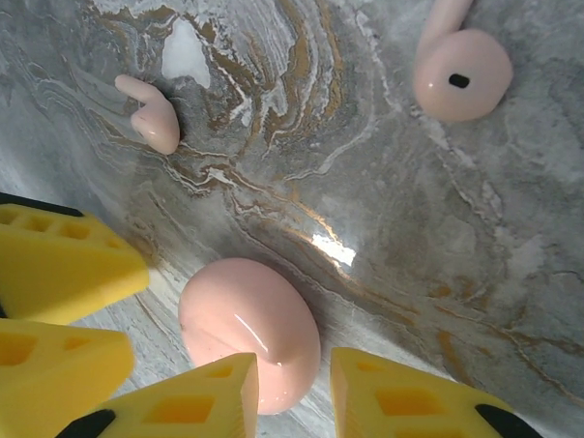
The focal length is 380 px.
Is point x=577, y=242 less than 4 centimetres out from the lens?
no
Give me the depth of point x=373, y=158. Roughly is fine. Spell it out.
nine centimetres
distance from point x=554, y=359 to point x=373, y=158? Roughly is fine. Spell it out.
six centimetres
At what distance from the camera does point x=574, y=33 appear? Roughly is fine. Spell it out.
six centimetres
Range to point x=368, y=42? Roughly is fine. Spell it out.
eight centimetres
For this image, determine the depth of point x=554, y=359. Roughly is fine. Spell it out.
eight centimetres
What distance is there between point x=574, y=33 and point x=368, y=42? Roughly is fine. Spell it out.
four centimetres
